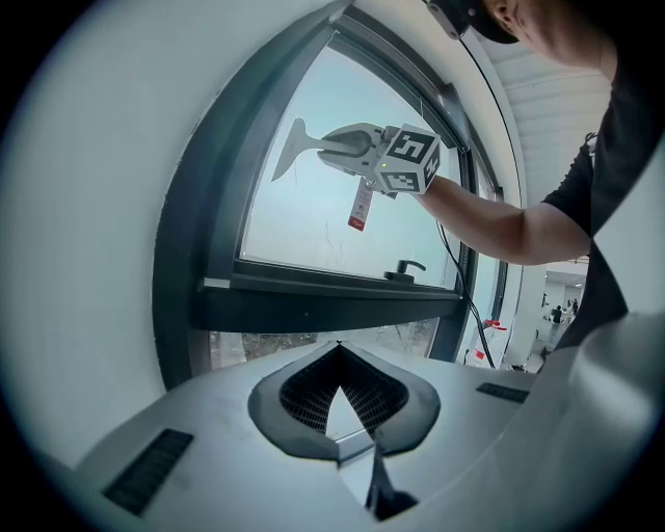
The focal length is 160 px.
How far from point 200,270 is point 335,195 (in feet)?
0.960

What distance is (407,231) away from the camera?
0.462m

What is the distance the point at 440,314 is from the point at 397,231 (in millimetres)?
355

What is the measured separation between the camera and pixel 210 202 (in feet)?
0.506

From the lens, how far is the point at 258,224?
0.266 m

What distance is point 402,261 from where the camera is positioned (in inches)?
16.51

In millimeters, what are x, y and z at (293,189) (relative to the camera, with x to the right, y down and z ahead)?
(-82, -152, 291)

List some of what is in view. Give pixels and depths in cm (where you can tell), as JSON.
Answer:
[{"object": "squeegee", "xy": [296, 147], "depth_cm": 24.0}, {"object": "red tag", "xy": [358, 213]}, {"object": "black window handle", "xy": [404, 273]}]

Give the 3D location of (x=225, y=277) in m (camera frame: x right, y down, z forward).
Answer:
(-0.136, 0.016, 0.174)

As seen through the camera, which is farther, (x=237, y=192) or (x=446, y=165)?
(x=446, y=165)

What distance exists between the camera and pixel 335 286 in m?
0.273

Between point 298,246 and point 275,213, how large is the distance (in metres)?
0.078

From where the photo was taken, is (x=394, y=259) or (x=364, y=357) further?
(x=394, y=259)

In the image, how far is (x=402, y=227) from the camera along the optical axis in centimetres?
44.9

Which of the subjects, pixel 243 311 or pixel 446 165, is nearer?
pixel 243 311

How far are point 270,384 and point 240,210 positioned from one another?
0.197 m

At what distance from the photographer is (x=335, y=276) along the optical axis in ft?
0.913

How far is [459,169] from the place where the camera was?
58.5 centimetres
